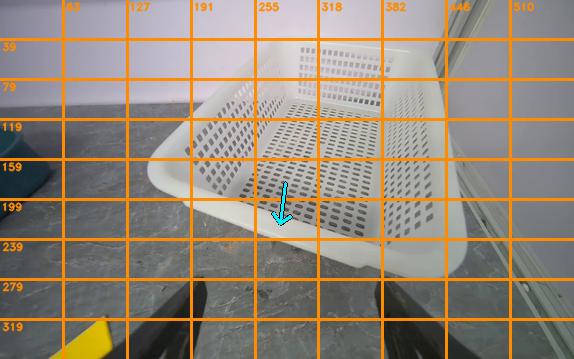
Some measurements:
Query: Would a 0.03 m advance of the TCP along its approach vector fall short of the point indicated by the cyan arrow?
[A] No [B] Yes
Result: [B] Yes
